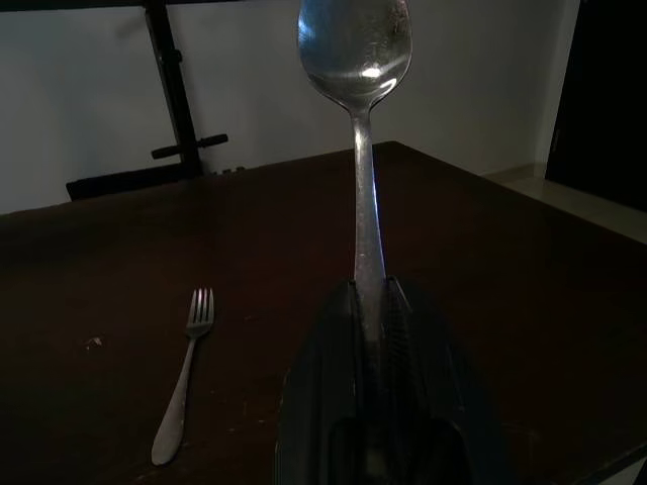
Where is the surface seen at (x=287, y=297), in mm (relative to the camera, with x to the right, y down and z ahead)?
(-33, 57, 369)

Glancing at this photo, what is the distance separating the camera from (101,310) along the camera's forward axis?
373 millimetres

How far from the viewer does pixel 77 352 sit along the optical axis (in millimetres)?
324

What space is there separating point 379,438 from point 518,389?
22.0 cm

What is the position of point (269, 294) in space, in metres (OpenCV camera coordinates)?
(-0.050, 0.055, 0.376)

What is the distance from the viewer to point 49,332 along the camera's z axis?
350 millimetres

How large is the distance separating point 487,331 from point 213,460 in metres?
0.210

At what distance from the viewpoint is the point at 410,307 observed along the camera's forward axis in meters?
0.090

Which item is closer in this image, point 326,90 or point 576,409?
point 326,90

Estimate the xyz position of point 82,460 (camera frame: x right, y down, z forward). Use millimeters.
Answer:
(-141, 132, 237)

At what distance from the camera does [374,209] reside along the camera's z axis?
118mm

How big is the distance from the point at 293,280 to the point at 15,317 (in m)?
0.259

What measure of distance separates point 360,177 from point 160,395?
0.234 meters

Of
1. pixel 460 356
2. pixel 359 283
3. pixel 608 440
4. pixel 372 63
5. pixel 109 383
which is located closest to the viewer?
pixel 460 356

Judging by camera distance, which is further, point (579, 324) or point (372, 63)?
point (579, 324)

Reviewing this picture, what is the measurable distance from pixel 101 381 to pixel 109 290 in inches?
5.27

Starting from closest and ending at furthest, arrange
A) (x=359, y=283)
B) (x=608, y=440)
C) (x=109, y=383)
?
(x=359, y=283)
(x=608, y=440)
(x=109, y=383)

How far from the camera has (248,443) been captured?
0.784 feet

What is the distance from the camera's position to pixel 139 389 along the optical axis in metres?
0.283

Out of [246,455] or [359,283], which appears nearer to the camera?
[359,283]

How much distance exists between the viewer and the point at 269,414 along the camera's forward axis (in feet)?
0.839

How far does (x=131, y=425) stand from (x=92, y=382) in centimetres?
6.0

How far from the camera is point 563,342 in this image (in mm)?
292
